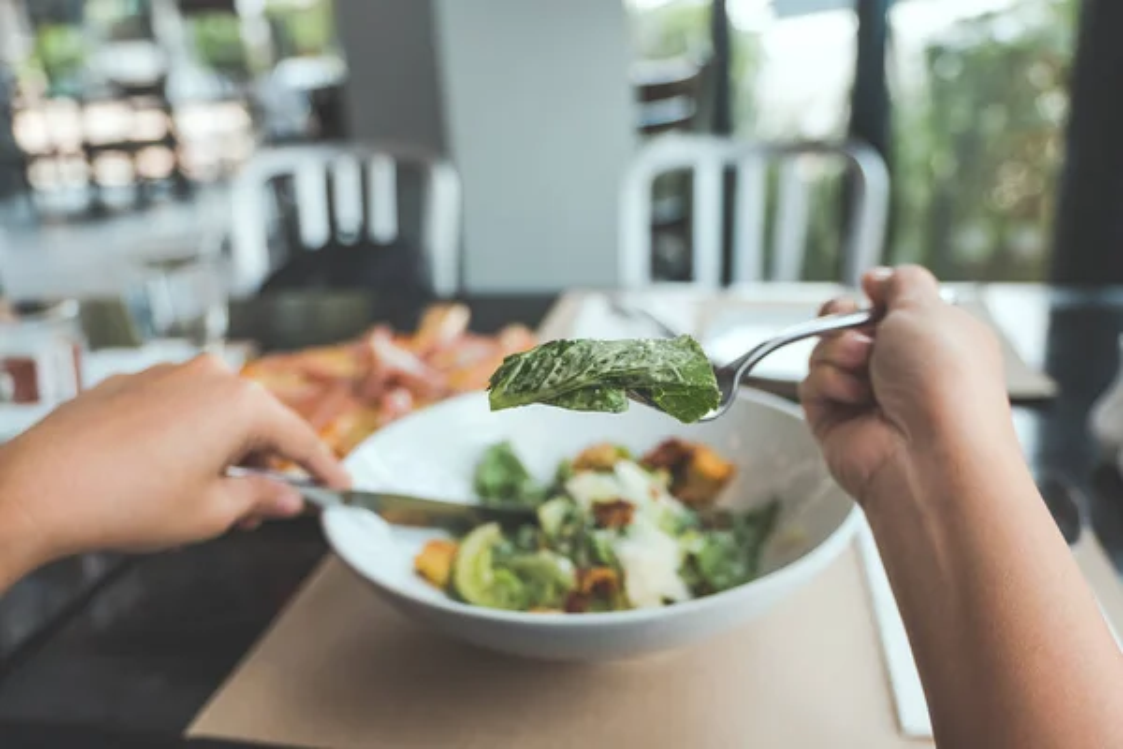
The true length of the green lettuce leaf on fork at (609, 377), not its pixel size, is 0.09 m.
